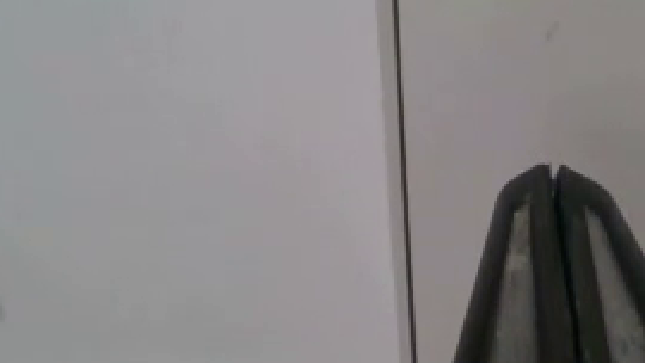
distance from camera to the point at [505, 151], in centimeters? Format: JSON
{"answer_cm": 49.4}
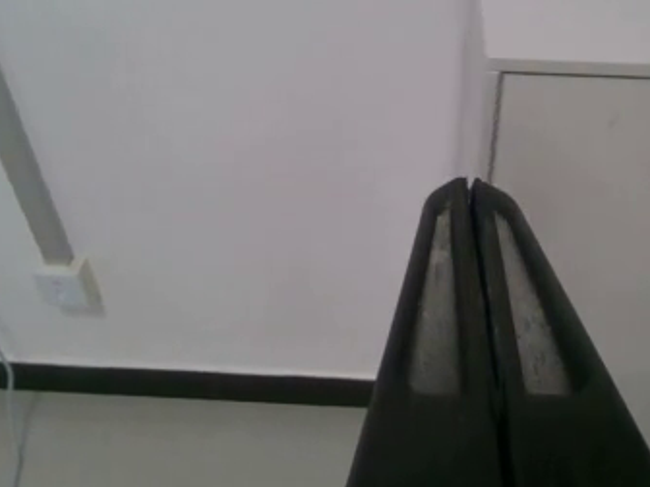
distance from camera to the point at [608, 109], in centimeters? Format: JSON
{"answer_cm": 45.1}
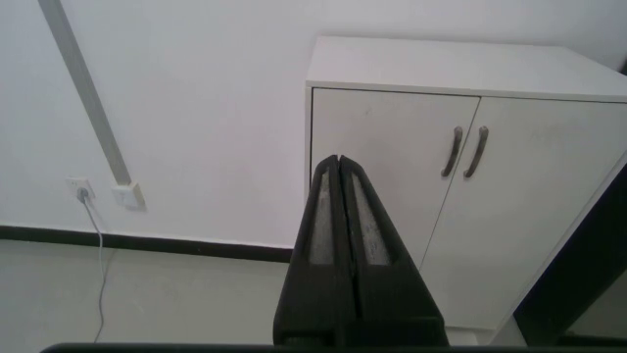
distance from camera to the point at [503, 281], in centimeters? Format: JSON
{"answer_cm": 76.2}
